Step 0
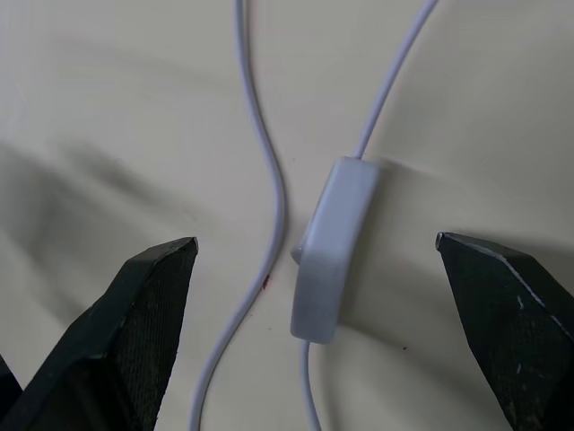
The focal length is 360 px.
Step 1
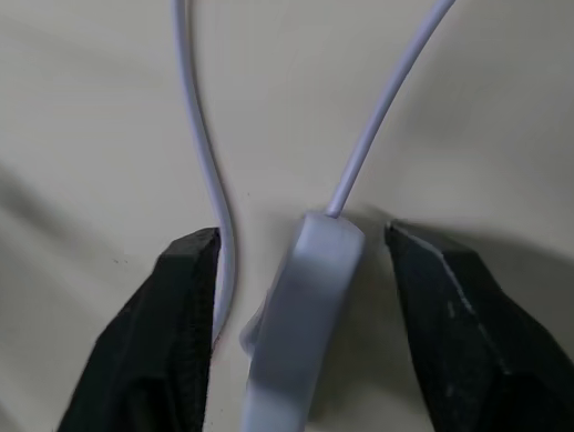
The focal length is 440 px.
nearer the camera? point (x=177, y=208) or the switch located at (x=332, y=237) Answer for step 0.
the switch located at (x=332, y=237)

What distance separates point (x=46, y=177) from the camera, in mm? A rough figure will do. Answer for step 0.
246 millimetres

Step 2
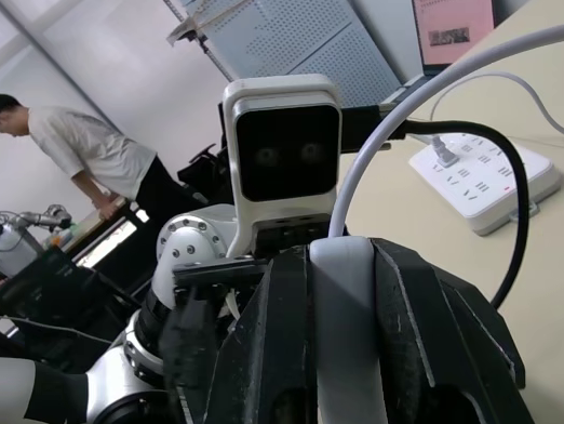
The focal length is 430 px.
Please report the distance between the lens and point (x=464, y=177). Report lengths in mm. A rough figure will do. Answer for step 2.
399 millimetres

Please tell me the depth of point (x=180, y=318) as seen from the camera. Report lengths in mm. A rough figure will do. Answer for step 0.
90 millimetres

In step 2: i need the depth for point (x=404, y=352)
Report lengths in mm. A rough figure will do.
67 millimetres

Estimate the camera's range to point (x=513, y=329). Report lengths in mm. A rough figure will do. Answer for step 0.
68 millimetres

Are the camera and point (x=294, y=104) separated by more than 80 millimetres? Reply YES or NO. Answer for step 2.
YES

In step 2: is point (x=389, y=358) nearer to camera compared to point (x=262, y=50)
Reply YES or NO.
YES

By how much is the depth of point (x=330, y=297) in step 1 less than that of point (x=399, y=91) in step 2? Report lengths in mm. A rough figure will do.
1038 millimetres

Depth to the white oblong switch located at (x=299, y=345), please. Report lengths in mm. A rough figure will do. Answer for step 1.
98 millimetres

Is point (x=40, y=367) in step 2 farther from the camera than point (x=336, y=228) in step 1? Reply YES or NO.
YES

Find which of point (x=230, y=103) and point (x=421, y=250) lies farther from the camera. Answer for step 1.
point (x=230, y=103)

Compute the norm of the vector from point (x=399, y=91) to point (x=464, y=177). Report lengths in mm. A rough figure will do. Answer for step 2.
805 millimetres

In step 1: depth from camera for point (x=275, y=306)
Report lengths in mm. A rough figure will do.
100 millimetres

